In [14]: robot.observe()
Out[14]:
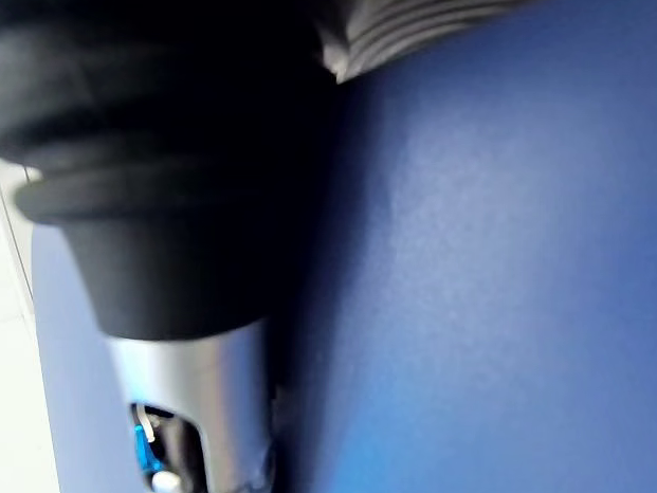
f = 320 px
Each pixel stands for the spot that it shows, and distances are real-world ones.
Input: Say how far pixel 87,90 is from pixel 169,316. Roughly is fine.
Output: around 5 cm
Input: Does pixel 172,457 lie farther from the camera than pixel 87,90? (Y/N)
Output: Y
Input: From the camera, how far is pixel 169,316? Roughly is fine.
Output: around 8 cm
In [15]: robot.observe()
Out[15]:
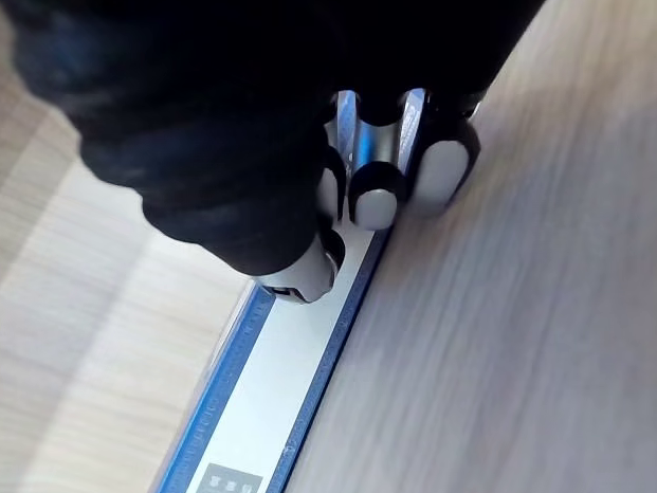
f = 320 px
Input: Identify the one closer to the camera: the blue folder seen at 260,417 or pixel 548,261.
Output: pixel 548,261
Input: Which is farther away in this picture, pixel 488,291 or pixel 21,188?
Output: pixel 21,188
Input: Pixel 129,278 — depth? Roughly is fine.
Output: around 31 cm
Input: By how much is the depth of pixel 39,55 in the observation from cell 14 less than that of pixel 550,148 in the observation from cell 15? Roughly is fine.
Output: 3 cm
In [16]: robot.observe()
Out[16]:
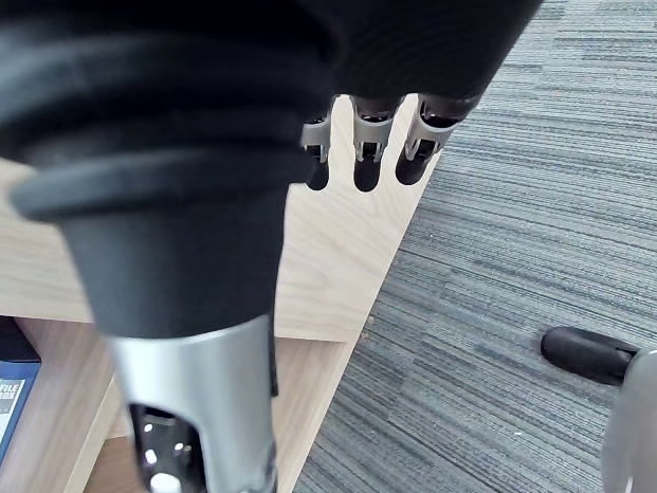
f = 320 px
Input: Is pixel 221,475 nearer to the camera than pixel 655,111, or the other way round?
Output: pixel 221,475
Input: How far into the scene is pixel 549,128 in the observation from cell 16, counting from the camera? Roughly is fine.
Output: around 59 cm
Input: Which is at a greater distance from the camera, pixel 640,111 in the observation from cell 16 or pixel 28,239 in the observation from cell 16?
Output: pixel 640,111 in the observation from cell 16
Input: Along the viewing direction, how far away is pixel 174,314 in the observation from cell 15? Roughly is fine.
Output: around 31 cm
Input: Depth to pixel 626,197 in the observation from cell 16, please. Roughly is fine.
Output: around 50 cm
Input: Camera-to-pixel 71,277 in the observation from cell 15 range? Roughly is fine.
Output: around 29 cm
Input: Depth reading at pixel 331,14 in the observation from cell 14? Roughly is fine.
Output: around 8 cm
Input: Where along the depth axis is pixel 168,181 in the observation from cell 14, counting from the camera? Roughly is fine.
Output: around 6 cm
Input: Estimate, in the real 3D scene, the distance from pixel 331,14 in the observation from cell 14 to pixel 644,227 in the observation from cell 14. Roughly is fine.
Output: around 10 cm
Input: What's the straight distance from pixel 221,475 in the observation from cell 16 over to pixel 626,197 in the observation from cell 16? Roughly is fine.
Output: around 67 cm
